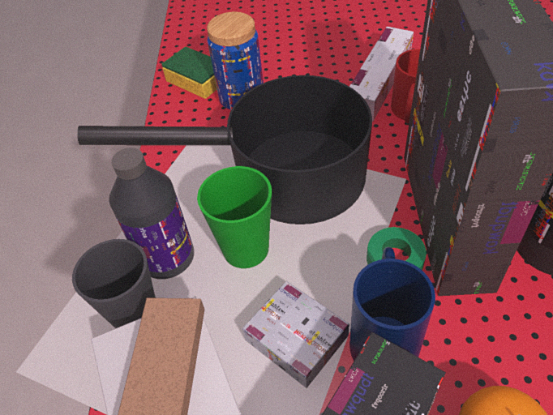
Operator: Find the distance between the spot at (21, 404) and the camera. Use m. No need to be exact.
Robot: The spot at (21, 404) is at a depth of 1.29 metres.
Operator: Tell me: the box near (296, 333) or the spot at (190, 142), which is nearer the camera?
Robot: Of the two, the box near (296, 333) and the spot at (190, 142), the one nearest the camera is the box near (296, 333).
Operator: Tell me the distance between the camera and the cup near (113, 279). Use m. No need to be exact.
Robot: The cup near (113, 279) is at a depth of 0.57 metres.
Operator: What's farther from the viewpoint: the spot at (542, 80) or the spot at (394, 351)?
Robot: Of the spot at (542, 80) and the spot at (394, 351), the camera is farther from the spot at (394, 351).
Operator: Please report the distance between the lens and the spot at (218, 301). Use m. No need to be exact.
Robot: In this image, the depth of the spot at (218, 301) is roughly 0.58 metres.
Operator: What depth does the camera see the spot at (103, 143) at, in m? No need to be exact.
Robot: The range from the camera to the spot at (103, 143) is 0.60 metres.
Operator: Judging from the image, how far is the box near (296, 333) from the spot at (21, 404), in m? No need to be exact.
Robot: Going straight from the box near (296, 333) to the spot at (21, 404) covers 1.06 metres.
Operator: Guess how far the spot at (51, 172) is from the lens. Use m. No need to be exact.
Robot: Measured from the camera, the spot at (51, 172) is 1.80 metres away.
